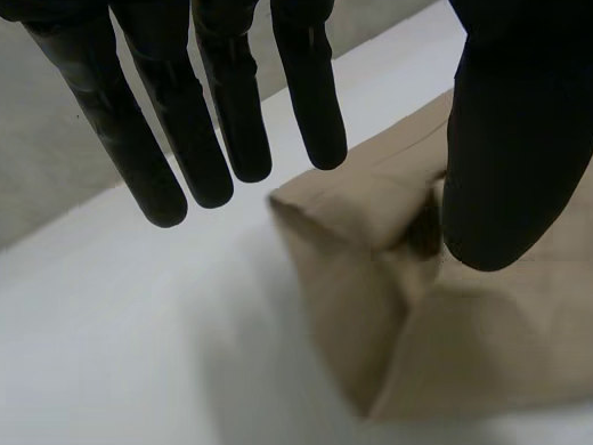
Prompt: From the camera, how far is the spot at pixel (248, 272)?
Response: approximately 26.1cm

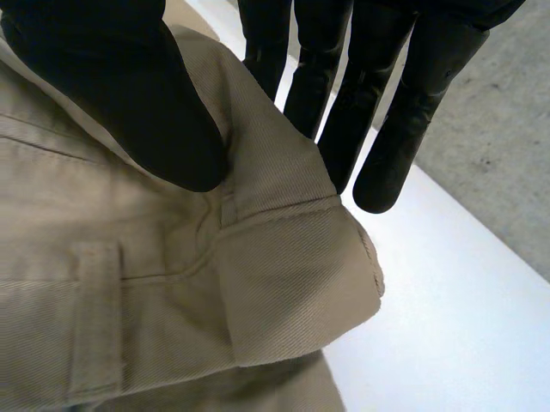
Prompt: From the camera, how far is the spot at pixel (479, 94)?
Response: approximately 53.2cm

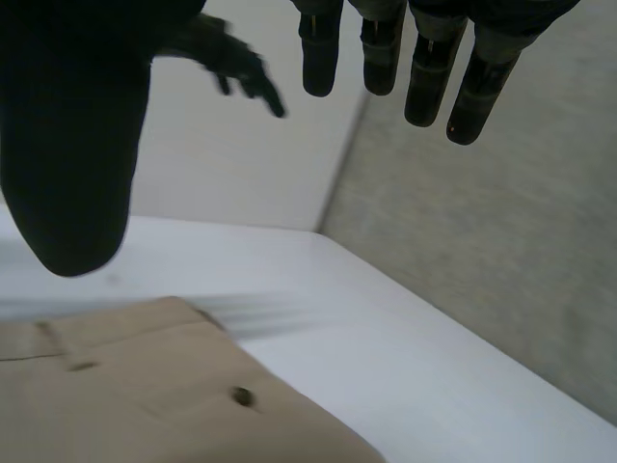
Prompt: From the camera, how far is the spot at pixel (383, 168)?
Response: approximately 89.2cm

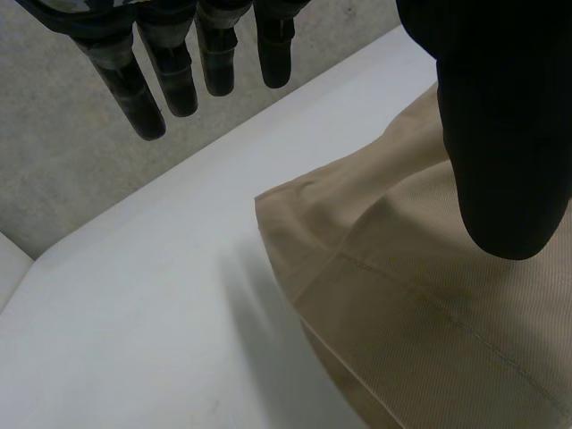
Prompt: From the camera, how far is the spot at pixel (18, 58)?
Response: approximately 55.5cm

